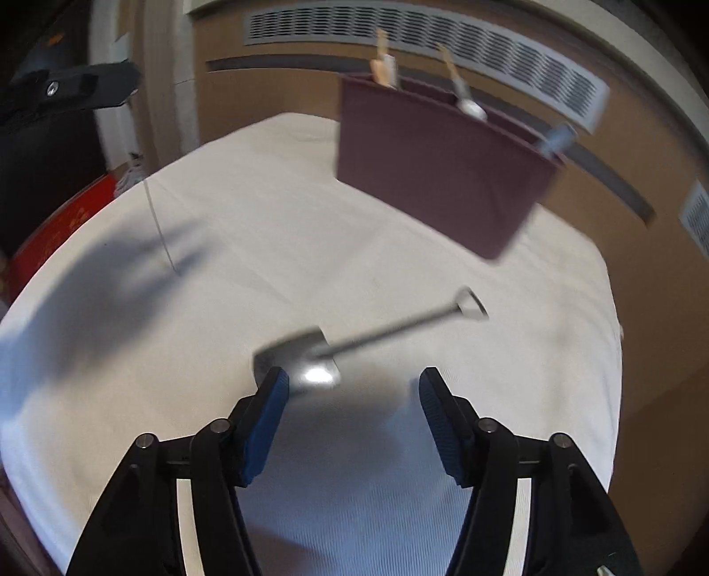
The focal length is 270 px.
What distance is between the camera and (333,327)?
0.15m

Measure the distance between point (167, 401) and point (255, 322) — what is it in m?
0.07

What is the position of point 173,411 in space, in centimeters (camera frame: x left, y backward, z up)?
(9.0, -10.7, -5.6)

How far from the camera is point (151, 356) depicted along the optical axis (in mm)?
121

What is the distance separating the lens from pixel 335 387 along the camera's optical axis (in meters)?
0.13

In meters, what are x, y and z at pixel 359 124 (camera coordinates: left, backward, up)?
(-0.005, -0.191, 0.145)

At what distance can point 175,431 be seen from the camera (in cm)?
10.1

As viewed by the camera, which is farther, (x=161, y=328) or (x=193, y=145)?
(x=193, y=145)

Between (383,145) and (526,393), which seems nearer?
(526,393)

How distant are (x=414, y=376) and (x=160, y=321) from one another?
5.94 inches

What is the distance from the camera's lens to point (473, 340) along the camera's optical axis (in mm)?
155

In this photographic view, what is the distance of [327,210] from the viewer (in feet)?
0.70

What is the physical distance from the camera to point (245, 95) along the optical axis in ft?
1.35

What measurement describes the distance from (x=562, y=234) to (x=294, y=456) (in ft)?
1.21

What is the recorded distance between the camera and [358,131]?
19.7 cm

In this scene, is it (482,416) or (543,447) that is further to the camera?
(482,416)

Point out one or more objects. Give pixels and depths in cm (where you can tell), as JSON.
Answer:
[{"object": "red box", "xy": [58, 226]}, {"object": "cloth", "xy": [295, 243], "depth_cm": 18.6}]

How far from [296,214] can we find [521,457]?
0.687 feet
